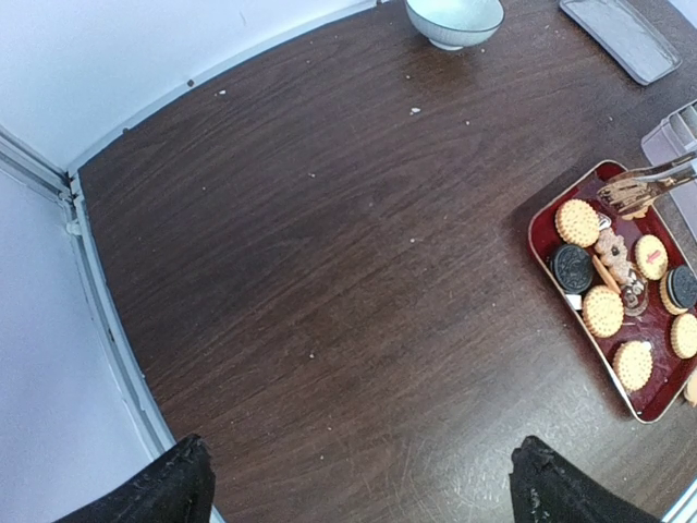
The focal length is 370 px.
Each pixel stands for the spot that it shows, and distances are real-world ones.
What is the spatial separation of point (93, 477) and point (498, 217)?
0.424m

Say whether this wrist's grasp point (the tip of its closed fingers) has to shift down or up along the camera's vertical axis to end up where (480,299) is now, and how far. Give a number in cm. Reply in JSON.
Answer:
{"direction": "up", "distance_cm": 3.0}

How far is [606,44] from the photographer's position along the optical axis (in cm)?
37.4

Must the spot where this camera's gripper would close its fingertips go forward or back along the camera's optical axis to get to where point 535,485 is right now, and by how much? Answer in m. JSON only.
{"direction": "back", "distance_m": 0.017}

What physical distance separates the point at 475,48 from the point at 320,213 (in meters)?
0.284

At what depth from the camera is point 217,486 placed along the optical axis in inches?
10.60

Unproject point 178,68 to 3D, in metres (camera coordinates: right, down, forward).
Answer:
(-0.215, -0.244, 0.357)

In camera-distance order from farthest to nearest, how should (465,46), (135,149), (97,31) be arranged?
(465,46) → (135,149) → (97,31)

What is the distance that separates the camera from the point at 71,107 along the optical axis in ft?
0.989

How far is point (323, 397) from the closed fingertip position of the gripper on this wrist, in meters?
0.203

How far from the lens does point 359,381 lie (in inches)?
11.43

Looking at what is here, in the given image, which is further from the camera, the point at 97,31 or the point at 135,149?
the point at 135,149

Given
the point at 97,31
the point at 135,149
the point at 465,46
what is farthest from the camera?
the point at 465,46

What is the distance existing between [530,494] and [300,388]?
0.768ft

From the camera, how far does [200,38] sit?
1.113 ft

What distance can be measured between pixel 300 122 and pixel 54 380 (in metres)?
0.340

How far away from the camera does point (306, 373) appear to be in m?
0.293

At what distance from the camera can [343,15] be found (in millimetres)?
390

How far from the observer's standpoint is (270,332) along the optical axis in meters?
0.301

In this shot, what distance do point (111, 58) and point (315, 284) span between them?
0.334m

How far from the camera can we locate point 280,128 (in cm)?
34.7

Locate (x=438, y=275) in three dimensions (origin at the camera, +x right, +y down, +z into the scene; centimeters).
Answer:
(6.9, 0.2, 31.0)

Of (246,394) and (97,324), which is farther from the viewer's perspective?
(97,324)

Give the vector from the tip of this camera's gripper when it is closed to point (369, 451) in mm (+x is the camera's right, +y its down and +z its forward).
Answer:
(9, 94, 184)

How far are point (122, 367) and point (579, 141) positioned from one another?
0.551 m

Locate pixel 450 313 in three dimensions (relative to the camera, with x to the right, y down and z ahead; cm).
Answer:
(7.8, 3.4, 30.2)

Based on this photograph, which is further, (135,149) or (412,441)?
(135,149)
